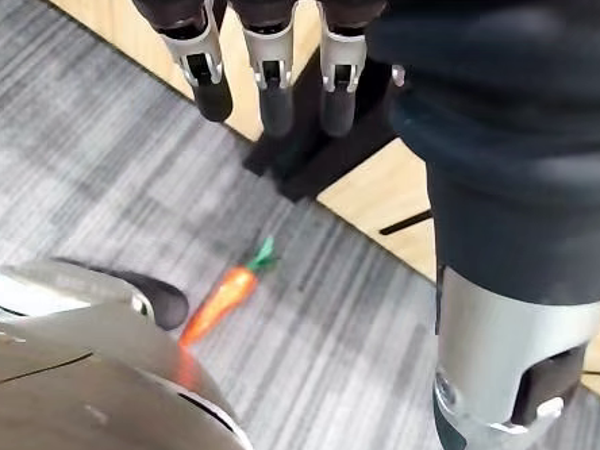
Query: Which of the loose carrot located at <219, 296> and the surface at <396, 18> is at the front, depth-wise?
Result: surface at <396, 18>
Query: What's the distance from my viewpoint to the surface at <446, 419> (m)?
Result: 0.117
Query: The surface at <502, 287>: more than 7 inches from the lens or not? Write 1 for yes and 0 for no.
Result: 0
